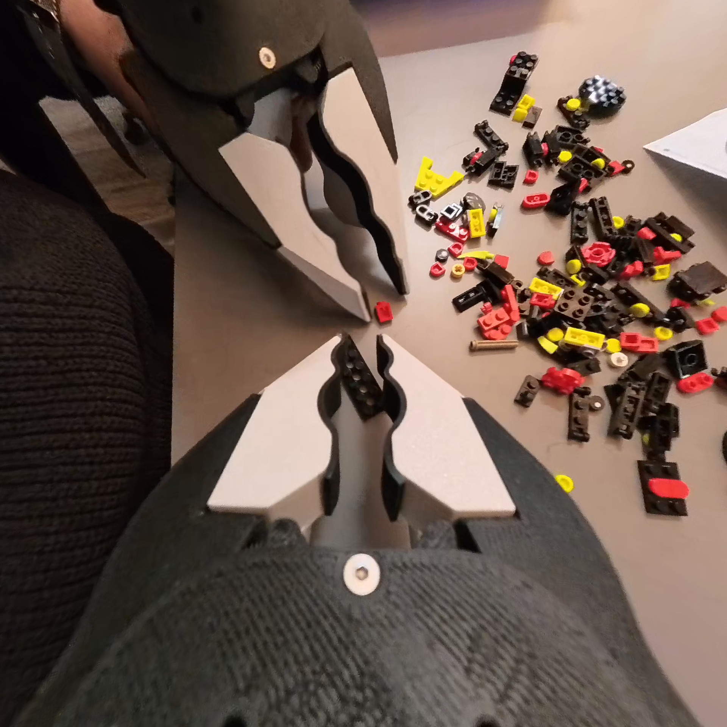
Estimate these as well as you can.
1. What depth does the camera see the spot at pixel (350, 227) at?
The spot at pixel (350, 227) sits about 7.9 inches away.
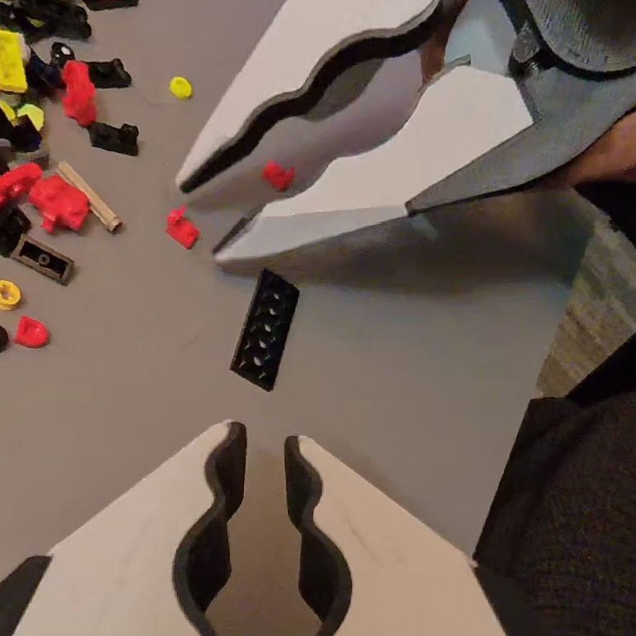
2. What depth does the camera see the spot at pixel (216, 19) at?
The spot at pixel (216, 19) sits about 12.8 inches away.
